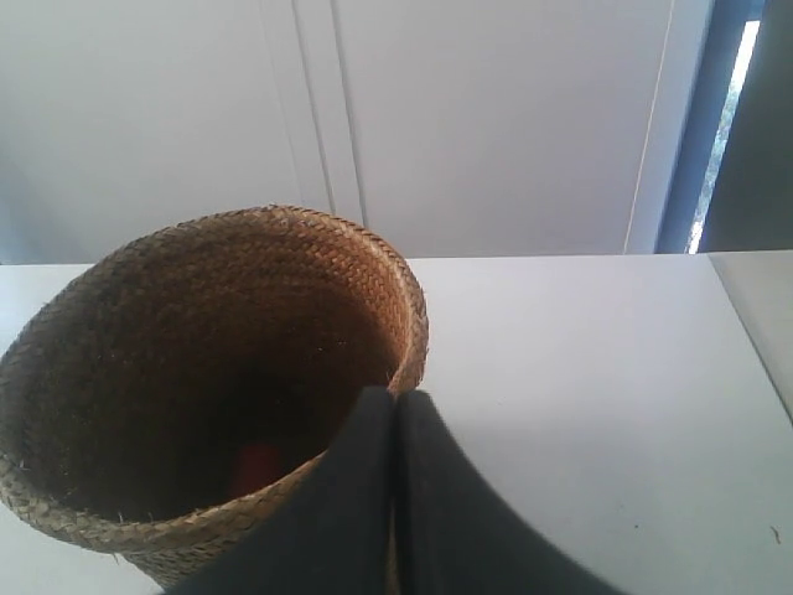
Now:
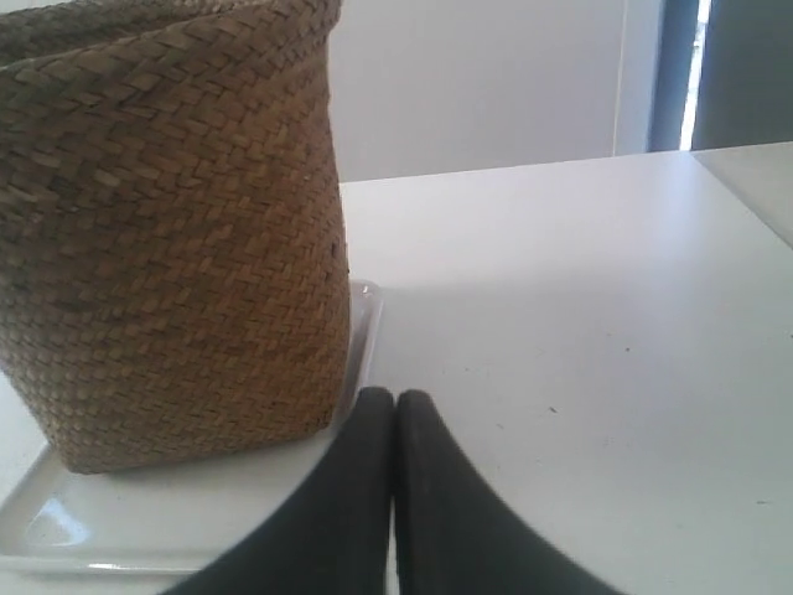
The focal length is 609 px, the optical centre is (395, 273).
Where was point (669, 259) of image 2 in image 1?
[677, 412]
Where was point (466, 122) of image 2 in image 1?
[496, 148]
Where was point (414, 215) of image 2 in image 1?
[452, 317]
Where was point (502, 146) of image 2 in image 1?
[529, 171]
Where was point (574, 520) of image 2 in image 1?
out of view
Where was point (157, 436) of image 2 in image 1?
out of view
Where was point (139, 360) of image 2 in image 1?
out of view
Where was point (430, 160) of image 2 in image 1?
[459, 180]
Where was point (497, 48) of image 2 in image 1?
[532, 84]
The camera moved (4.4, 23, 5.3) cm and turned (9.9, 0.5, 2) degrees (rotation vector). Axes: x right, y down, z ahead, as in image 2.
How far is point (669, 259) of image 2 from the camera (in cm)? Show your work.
Match in image 1: (677, 412)
Lens distortion: small
Without the rotation = (677, 412) rotated by (-9.9, -0.5, -2) degrees = (693, 517)
Shift in y = 517 - 259 = 258 px
Pixels from centre = 517 - 273 = 244 px
Depth = (focal length * move down - pixels from centre * move ahead) / shift = (609 * 23 - 244 * 5.3) / 258 = (14007 - 1293.2) / 258 = 12713.8 / 258 = 49.3 cm
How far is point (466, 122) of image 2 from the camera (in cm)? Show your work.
Match in image 1: (496, 148)
Lens distortion: small
Without the rotation = (496, 148) rotated by (-9.9, -0.5, -2) degrees = (486, 252)
Shift in y = 252 - 122 = 130 px
Pixels from centre = 252 - 273 = -21 px
Depth = (focal length * move down - pixels from centre * move ahead) / shift = (609 * 23 - (-21) * 5.3) / 130 = (14007 - (-111.3)) / 130 = 14118.3 / 130 = 108.6 cm
